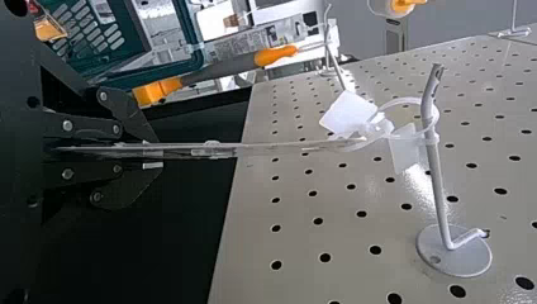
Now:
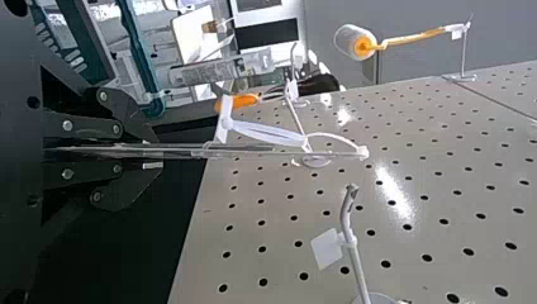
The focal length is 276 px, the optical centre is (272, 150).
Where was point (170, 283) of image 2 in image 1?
[220, 230]
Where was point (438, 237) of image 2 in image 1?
[510, 172]
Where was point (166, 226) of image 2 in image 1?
[209, 185]
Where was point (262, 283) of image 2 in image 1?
[317, 222]
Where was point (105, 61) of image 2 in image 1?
[142, 35]
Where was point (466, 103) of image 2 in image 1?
[522, 54]
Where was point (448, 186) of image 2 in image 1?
[514, 127]
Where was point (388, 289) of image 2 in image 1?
[459, 220]
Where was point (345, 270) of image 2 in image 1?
[407, 206]
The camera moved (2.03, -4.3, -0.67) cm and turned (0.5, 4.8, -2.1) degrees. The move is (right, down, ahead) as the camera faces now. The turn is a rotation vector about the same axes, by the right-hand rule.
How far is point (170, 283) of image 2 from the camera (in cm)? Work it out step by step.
In image 1: (220, 230)
Lens distortion: small
Corrected for the turn = (220, 230) rotated by (-0.5, -4.8, 2.1) degrees = (192, 232)
Disparity in y = 232 - 283 = -51 px
Pixels from centre = 232 - 150 = 82 px
Depth = (focal length × move down - pixels from centre × move ahead) / disparity = (276 × (-4.3) - 82 × (-0.67)) / (-51) = (-1186.8 - (-54.94)) / (-51) = -1131.86 / (-51) = 22.2 cm
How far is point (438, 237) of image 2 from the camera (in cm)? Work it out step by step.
In image 1: (510, 172)
Lens distortion: small
Corrected for the turn = (510, 172) rotated by (-0.5, -4.8, 2.1) degrees = (472, 181)
Disparity in y = 181 - 237 = -56 px
Pixels from centre = 181 - 150 = 31 px
Depth = (focal length × move down - pixels from centre × move ahead) / disparity = (276 × (-4.3) - 31 × (-0.67)) / (-56) = (-1186.8 - (-20.77)) / (-56) = -1166.03 / (-56) = 20.8 cm
